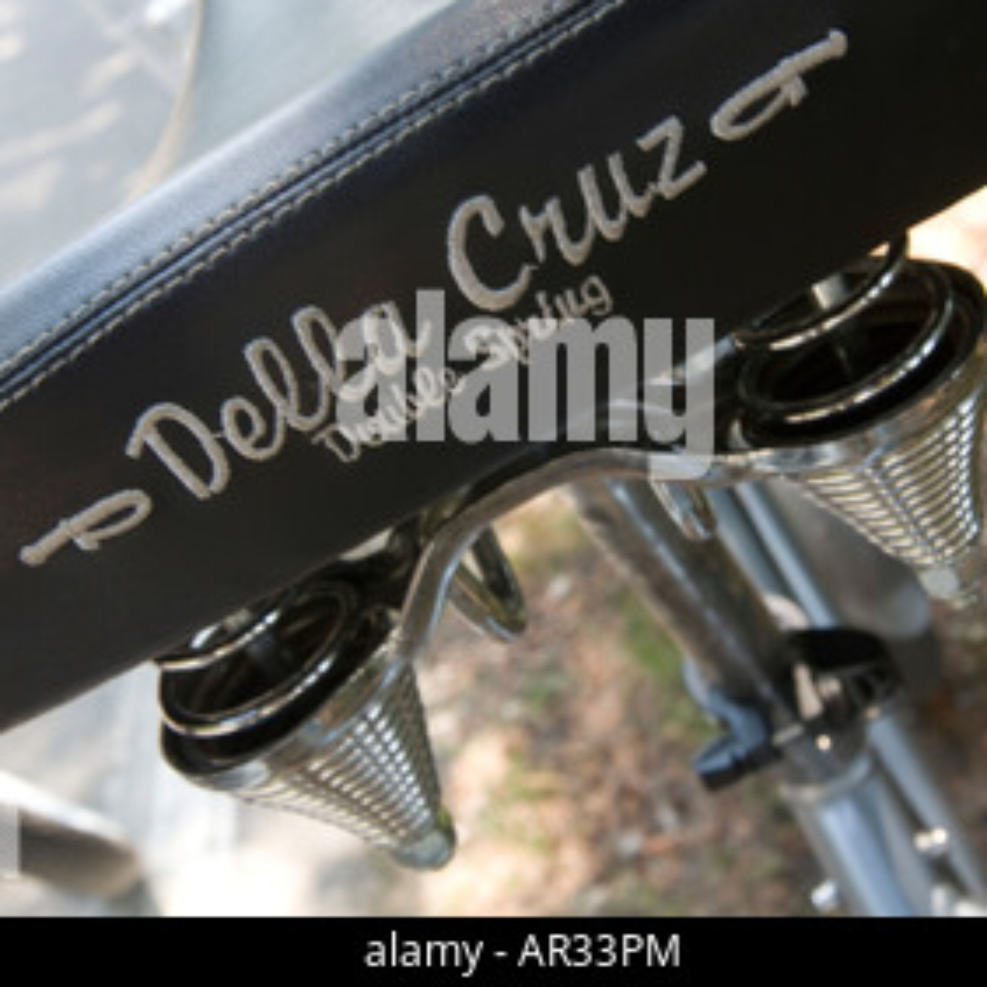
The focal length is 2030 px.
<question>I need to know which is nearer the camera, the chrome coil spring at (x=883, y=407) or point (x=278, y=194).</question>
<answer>Point (x=278, y=194)</answer>
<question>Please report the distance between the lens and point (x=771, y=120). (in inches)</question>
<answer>14 inches</answer>
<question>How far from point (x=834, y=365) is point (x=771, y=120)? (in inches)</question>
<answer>3 inches</answer>
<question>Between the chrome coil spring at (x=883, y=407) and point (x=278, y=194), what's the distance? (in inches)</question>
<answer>5 inches</answer>
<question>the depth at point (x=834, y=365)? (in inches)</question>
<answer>17 inches</answer>
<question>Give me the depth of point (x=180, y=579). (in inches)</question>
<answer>15 inches</answer>
